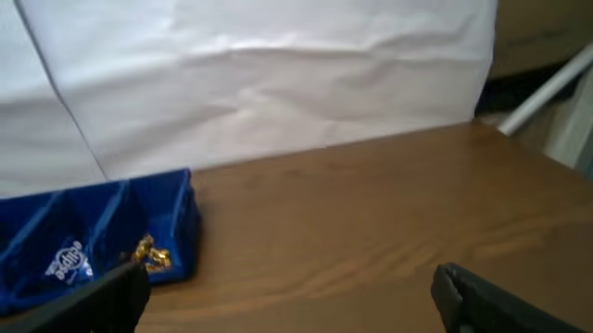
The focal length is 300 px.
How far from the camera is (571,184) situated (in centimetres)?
47.6

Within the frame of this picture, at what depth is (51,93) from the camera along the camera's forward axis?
498 millimetres

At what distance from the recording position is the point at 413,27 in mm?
549

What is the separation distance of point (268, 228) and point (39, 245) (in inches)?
11.89

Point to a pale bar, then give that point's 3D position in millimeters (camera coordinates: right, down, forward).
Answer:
[556, 88], at (634, -197, 730)

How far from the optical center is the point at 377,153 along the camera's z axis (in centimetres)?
61.5

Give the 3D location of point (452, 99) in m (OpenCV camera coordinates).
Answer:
(0.338, -0.151, 0.648)

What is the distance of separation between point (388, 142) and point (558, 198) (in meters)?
0.292

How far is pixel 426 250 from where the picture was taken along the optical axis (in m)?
0.398

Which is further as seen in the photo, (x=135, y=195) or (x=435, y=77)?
(x=435, y=77)

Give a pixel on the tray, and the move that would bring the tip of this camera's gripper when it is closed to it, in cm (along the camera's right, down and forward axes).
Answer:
[188,230], offset (-14.5, 5.3, 31.3)

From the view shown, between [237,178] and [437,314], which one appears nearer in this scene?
[437,314]

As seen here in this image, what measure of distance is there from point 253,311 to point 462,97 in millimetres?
601

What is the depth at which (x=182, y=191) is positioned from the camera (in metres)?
0.418

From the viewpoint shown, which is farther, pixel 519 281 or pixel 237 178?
pixel 237 178

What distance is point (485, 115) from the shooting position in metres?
0.802

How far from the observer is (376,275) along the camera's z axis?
37.3 cm

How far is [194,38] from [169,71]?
7.1 cm

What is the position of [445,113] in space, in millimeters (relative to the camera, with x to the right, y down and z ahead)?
(331, -124, 666)
